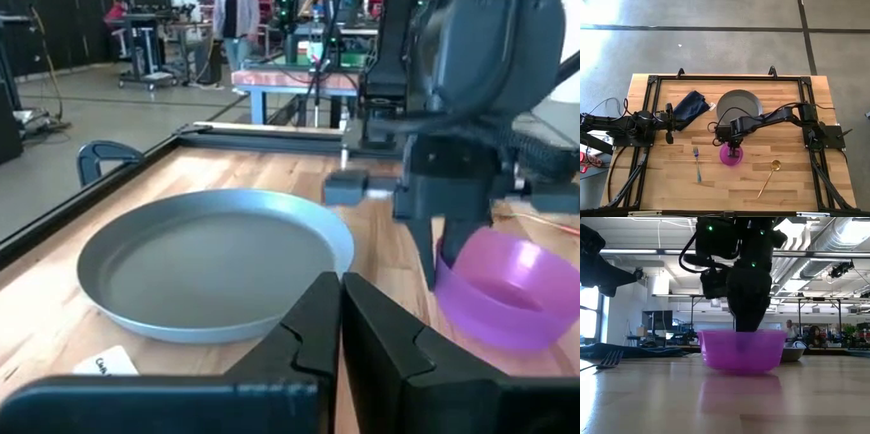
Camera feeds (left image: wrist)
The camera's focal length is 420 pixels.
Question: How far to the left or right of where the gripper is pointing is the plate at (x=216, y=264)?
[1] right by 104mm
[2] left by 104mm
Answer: [2] left by 104mm

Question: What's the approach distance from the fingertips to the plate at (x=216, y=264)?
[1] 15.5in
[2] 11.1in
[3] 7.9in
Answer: [2] 11.1in

